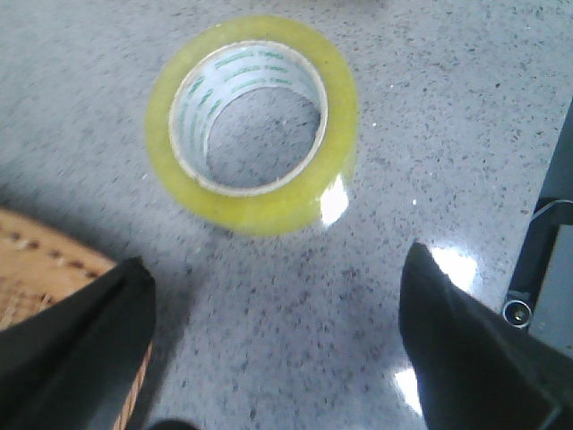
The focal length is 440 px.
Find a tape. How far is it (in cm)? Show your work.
Location: (245, 54)
Edges: (145, 125), (355, 125)
Size in pixels = 355 - 145 = 210 px
True size ≈ 10.9 cm
Distance = focal length * true size / size in pixels = 440 * 10.9 / 210 = 22.8 cm
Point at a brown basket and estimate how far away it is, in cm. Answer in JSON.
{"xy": [45, 266], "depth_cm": 21.0}
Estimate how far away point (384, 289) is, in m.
0.237
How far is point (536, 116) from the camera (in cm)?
24.4
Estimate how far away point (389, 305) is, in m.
0.235
